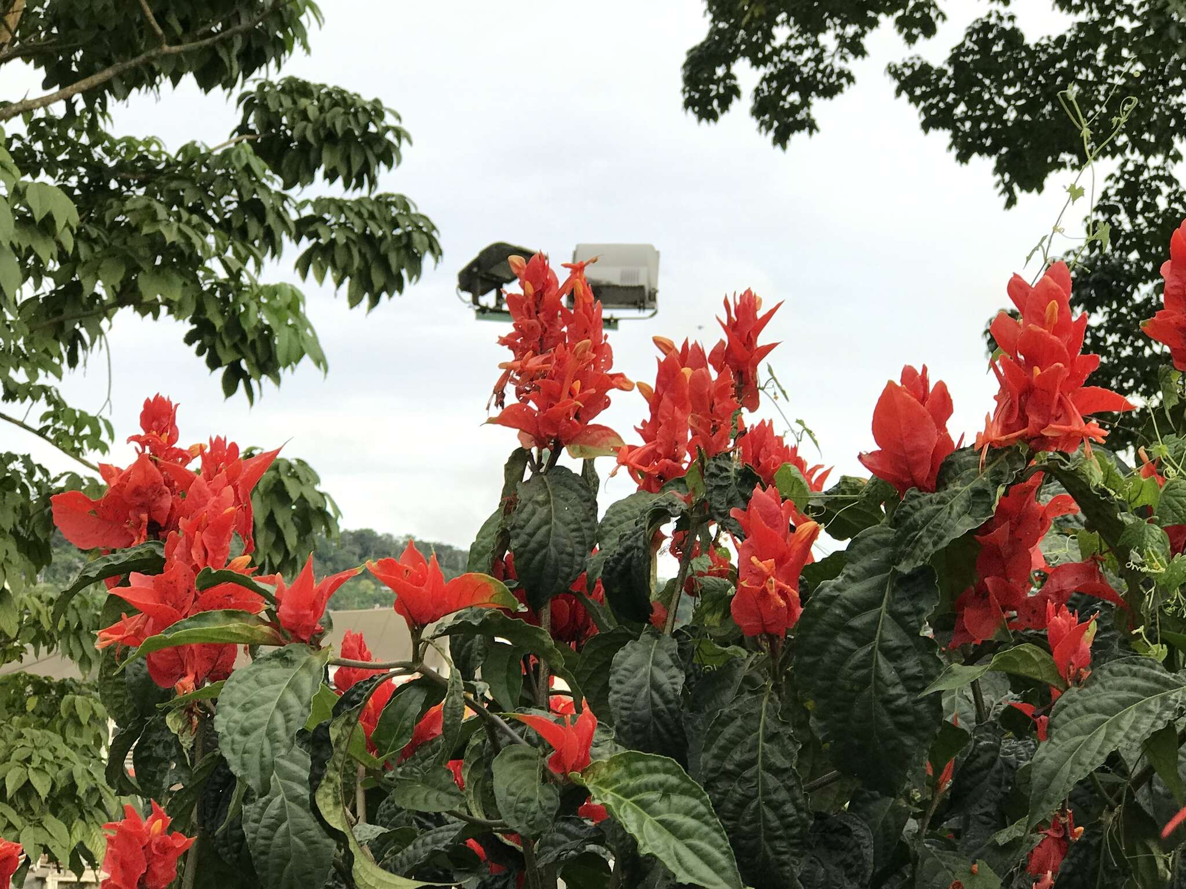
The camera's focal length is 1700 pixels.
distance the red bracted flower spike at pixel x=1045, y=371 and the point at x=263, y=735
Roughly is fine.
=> Around 55 centimetres.
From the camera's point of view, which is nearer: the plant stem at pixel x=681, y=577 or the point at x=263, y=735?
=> The point at x=263, y=735.
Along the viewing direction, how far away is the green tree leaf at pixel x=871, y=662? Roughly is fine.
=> Around 108 centimetres.
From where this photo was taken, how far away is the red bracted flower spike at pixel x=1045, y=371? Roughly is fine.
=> Around 110 centimetres.
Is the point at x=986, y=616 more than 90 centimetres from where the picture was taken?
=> Yes.
